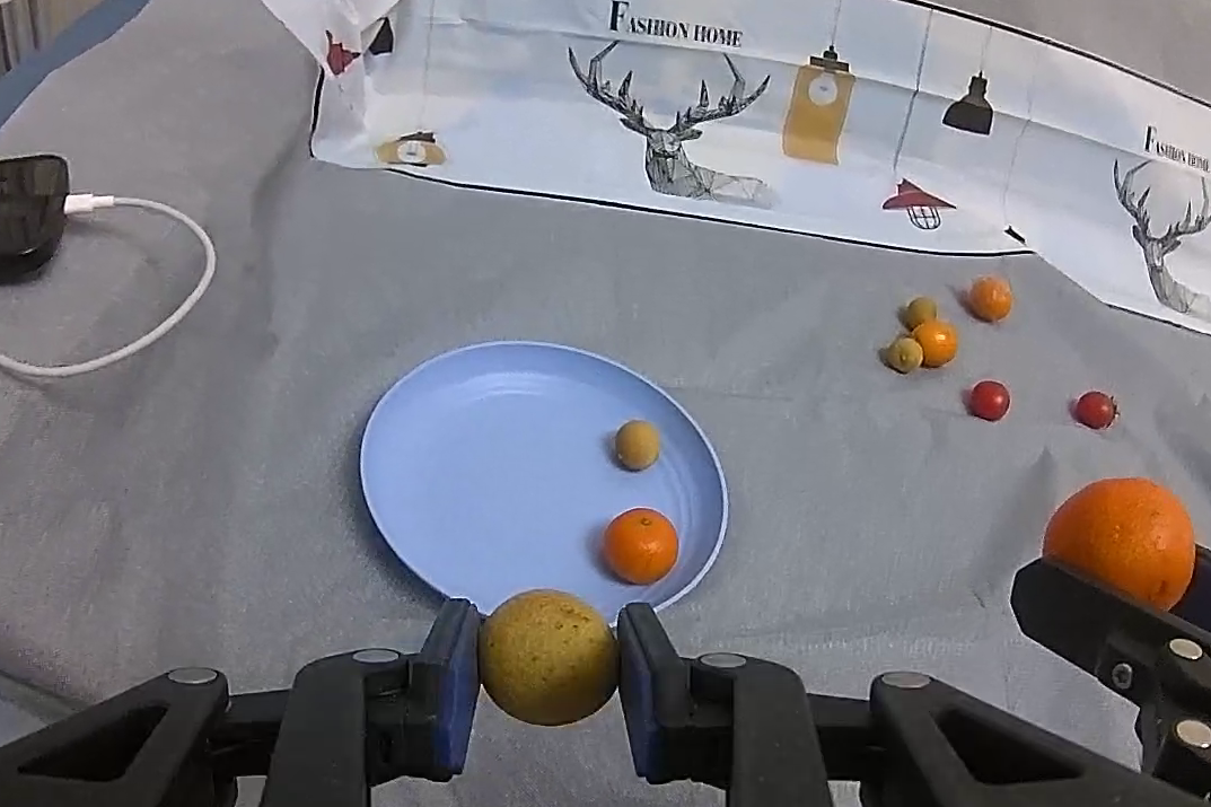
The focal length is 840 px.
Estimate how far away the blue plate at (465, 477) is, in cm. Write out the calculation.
True span ≈ 19.5 cm
Opposite edges: (359, 462), (729, 496)
Apparent span = √((729 - 359)² + (496 - 462)²) = 372 px
Depth = focal length · true span / apparent span = 840 · 19.5 / 372 = 44.0 cm
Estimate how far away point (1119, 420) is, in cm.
58.7
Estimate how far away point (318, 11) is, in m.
0.576
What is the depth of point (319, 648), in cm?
36.5
